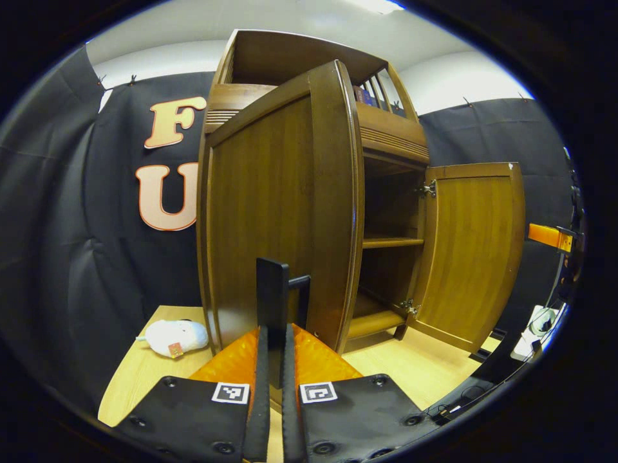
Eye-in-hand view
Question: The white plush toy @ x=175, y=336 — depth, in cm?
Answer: Its depth is about 39.3 centimetres.

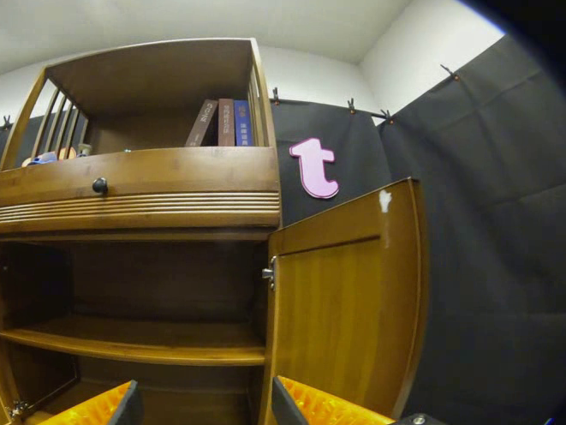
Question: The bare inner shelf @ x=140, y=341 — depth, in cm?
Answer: Its depth is about 42.1 centimetres.

